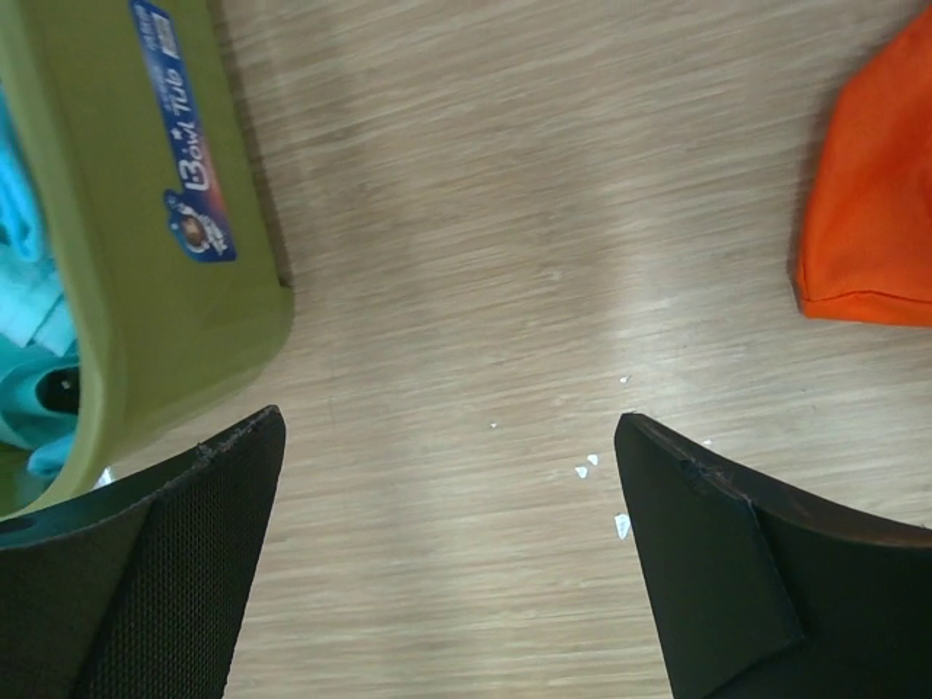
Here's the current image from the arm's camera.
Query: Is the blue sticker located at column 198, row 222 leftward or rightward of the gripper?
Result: Left.
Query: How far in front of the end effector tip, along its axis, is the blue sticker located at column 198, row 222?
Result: 5.2 inches.
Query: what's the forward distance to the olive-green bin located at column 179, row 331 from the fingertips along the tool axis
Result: 3.1 inches.
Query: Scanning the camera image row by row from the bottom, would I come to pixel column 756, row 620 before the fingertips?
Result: Yes.
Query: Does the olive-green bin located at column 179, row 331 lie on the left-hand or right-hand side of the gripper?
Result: Left.
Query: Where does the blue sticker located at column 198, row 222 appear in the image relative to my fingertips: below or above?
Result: Above.
